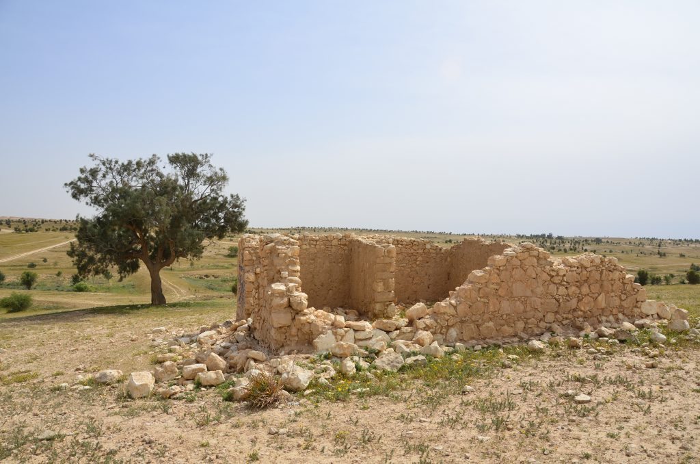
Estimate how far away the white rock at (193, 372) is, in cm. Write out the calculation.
Edge pixels: (181, 374), (207, 369)
Real span ≈ 41.3 cm
Apparent span = √((207 - 181)² + (374 - 369)²) = 26 px
Focal length ≈ 450 px
Depth = focal length · real span / apparent span = 450 · 41.3 / 26 = 714.8 cm
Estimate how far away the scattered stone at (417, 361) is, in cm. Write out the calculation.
Edge pixels: (405, 363), (426, 359)
Real span ≈ 34.8 cm
Apparent span = √((426 - 405)² + (363 - 359)²) = 21 px
Depth = focal length · real span / apparent span = 450 · 34.8 / 21 = 745.7 cm
